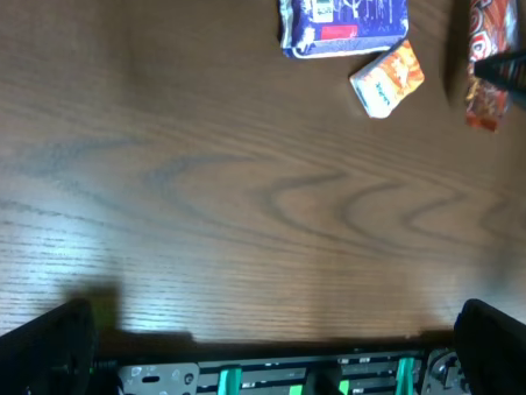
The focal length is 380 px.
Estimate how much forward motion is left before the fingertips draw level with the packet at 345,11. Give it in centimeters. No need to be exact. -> 31 cm
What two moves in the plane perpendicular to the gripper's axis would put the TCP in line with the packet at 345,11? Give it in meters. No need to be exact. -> right: 0.07 m, up: 0.06 m
